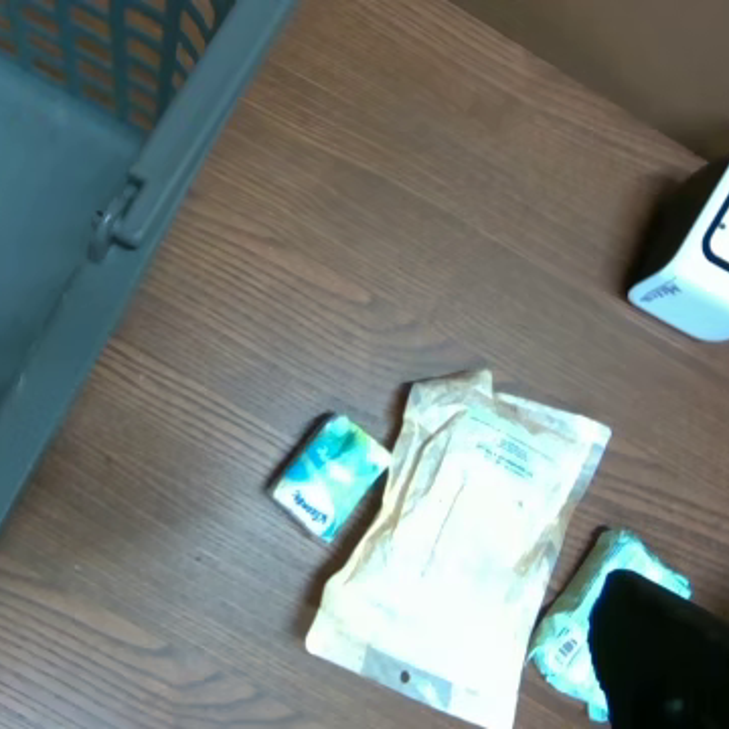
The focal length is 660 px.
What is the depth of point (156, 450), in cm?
45.4
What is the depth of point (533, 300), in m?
0.509
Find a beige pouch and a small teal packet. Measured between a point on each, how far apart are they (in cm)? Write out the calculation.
Beige pouch: at (434, 596), depth ≈ 43.6 cm
Small teal packet: at (339, 464), depth ≈ 44.0 cm
Gap in the image plane ≈ 10.8 cm
Depth gap = 44.0 − 43.6 = 0.4 cm
Distance = √(gap in the image plane² + depth gap²) = √(10.8² + 0.4²) = 10.8 cm
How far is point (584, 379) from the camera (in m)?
0.507
